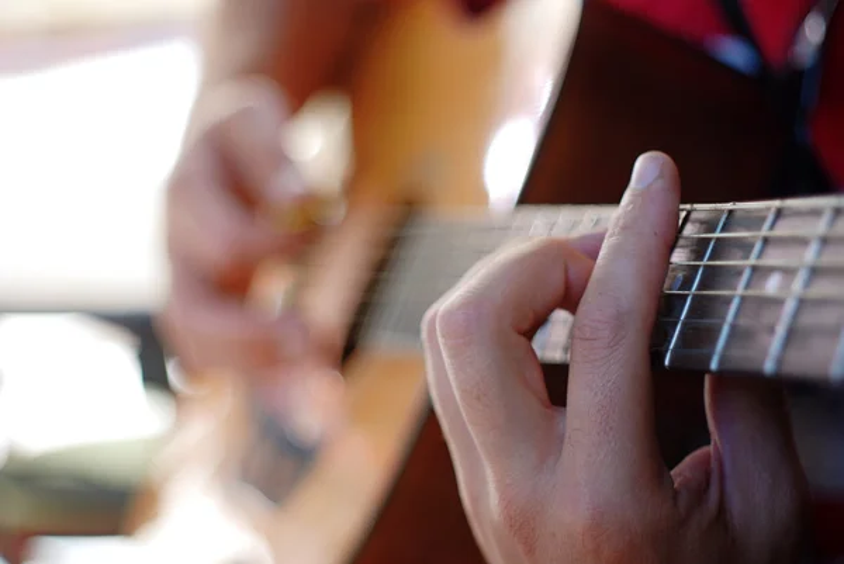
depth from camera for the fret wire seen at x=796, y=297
around 34.9 centimeters
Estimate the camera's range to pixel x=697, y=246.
around 39.4 centimeters
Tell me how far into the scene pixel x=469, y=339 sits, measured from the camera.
around 40.4 centimeters
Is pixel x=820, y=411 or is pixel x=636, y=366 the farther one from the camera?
pixel x=820, y=411
